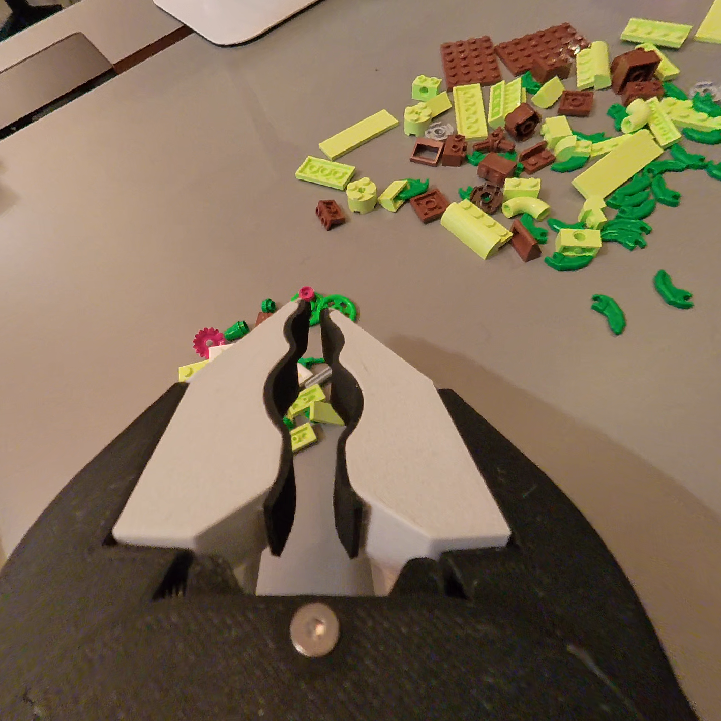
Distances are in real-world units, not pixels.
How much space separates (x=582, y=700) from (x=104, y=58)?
0.484 meters

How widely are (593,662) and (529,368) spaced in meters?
0.134

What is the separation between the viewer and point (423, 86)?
251 mm

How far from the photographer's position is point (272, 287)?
20.9cm

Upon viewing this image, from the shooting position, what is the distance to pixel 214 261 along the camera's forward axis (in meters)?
0.220

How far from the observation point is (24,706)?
4.2cm

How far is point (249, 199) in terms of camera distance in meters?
0.238

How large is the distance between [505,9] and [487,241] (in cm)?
21.8

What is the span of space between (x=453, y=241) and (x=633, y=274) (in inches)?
3.10

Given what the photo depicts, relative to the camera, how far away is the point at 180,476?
0.072 metres

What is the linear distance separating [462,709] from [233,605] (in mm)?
28

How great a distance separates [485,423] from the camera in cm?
9.0

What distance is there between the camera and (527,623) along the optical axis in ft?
0.190

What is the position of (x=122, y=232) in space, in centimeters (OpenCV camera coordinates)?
(-14.8, -8.0, 23.7)

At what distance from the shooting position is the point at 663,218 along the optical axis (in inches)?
8.03

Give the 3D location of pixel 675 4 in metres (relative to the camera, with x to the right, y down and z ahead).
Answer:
(0.196, -0.226, 0.273)

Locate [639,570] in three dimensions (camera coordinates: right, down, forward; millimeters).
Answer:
(89, 67, 145)

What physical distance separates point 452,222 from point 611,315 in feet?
0.268
